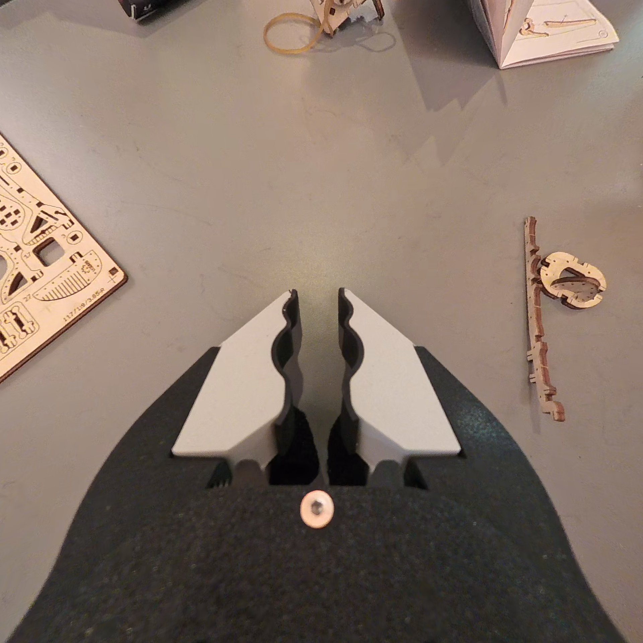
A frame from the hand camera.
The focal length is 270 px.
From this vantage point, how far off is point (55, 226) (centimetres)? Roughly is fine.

16 centimetres

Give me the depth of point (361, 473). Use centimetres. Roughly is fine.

13 centimetres

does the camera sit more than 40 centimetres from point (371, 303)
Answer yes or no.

No

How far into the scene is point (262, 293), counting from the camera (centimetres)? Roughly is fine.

16 centimetres

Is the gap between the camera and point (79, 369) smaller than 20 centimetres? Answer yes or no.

Yes

